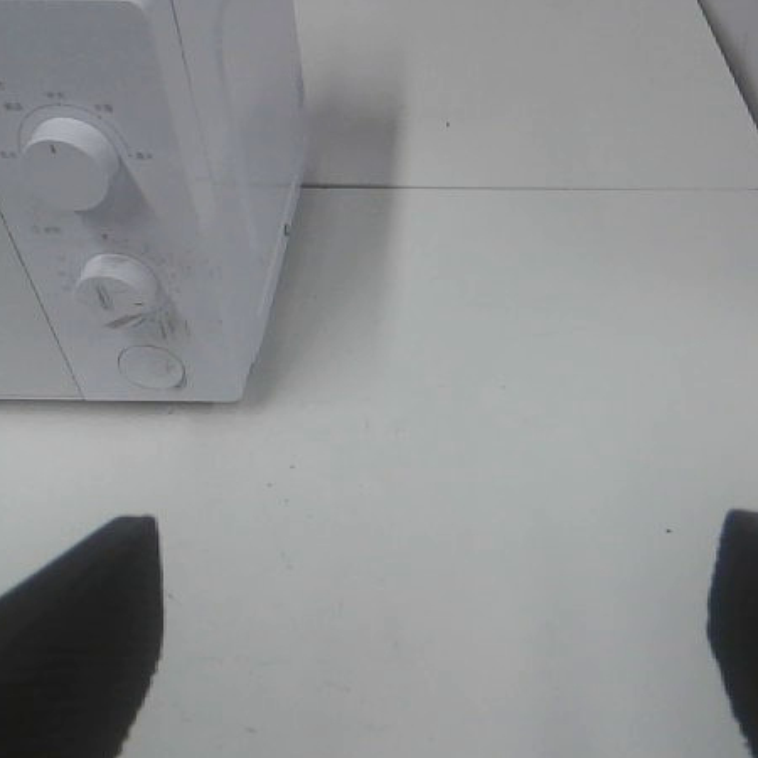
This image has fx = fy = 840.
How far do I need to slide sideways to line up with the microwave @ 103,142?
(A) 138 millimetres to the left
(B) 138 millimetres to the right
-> A
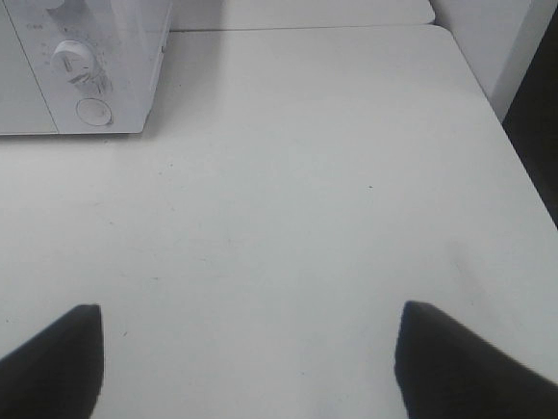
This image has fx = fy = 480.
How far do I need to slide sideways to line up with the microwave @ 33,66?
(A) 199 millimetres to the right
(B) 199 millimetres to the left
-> B
